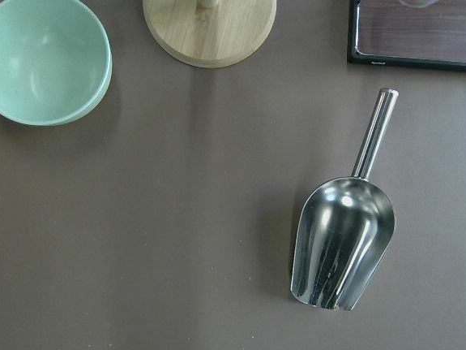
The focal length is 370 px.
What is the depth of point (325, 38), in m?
0.430
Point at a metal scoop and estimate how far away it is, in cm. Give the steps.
Position in the image: (347, 219)
Edges: (323, 183), (395, 219)
Apparent size = sqrt((395 - 323)**2 + (219 - 183)**2) = 80 px
True size ~ 8.2 cm
Depth = focal length * true size / apparent size = 370 * 8.2 / 80 = 37.9 cm
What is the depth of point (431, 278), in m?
0.419
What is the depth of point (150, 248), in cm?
41.3
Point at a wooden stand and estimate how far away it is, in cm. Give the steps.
Position in the image: (205, 32)
Edges: (152, 34), (267, 34)
Apparent size = 267 - 152 = 115 px
True size ~ 12.8 cm
Depth = focal length * true size / apparent size = 370 * 12.8 / 115 = 41.2 cm
